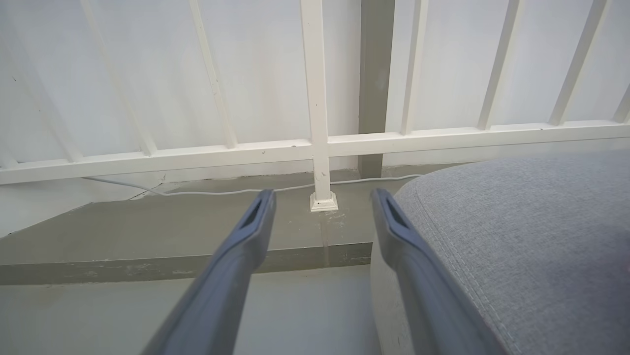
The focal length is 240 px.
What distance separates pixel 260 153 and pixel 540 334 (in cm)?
52.0

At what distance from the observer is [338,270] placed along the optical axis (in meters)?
0.560

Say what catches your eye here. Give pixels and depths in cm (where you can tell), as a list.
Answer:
- low concrete step [147, 232]: 60.7 cm
- sofa seat [517, 246]: 17.6 cm
- white railing [315, 98]: 50.3 cm
- white cable [225, 193]

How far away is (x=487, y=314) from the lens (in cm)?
15.5

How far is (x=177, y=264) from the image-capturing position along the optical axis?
0.541 m

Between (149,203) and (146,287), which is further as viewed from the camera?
(149,203)

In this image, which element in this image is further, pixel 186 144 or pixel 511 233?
pixel 186 144

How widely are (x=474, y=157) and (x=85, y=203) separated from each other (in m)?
1.290

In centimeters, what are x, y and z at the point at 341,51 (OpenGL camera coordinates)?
(8.2, 36.7, -69.4)

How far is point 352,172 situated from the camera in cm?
82.9

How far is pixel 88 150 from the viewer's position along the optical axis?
0.731m

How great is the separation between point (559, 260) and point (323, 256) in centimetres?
43.3

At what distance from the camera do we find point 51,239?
1.974 feet

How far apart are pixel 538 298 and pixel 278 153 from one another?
491 mm

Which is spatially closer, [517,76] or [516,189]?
[516,189]

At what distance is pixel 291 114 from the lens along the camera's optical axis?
77.7 centimetres

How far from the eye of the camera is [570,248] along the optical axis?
16.1 centimetres

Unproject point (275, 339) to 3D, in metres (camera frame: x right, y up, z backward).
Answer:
(-0.070, -0.300, -0.441)
